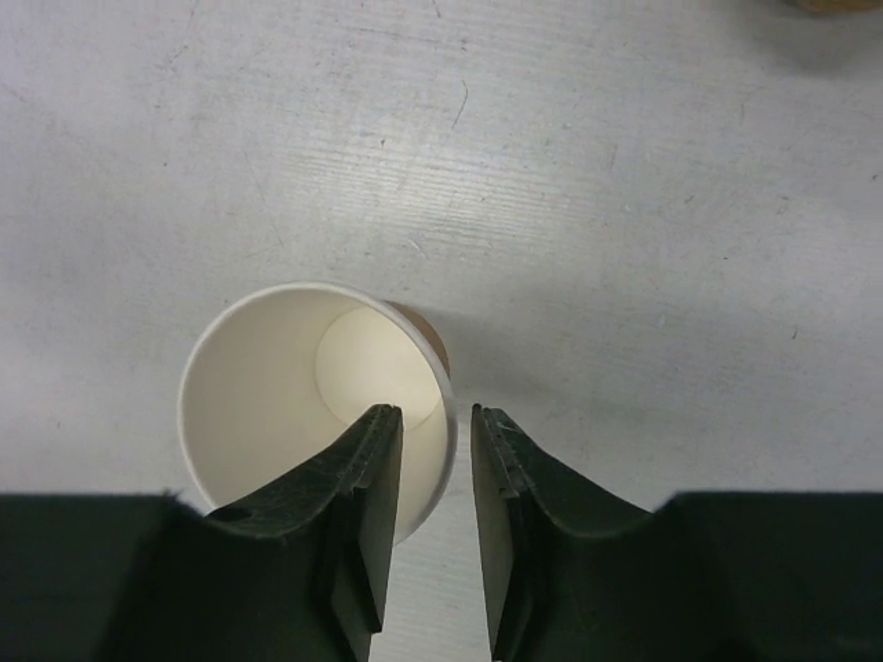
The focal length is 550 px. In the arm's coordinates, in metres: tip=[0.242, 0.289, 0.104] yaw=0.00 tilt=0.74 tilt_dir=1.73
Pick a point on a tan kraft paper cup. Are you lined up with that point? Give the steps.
Tan kraft paper cup: pixel (298, 357)
Going straight down, the gripper lands at: (463, 341)
Gap right in the image ≈ -0.061 m
Gap up in the image ≈ -0.001 m
Image right, in the arm's axes = (cos(yaw), sin(yaw)) = (cos(0.00), sin(0.00)) = (1.000, 0.000)
Image up, in the arm's axes = (-sin(yaw), cos(yaw)) = (0.000, 1.000)
Move = gap right * image right + gap up * image up = -0.061 * (1.000, 0.000) + (-0.001) * (0.000, 1.000) = (-0.061, -0.001) m
New position = tip + move = (0.242, 0.289) + (-0.061, -0.001) = (0.181, 0.288) m
Distance to move = sqrt((-0.061)^2 + (-0.001)^2) = 0.061 m
Lined up (within 0.02 m)? 0.061 >= 0.02, so no
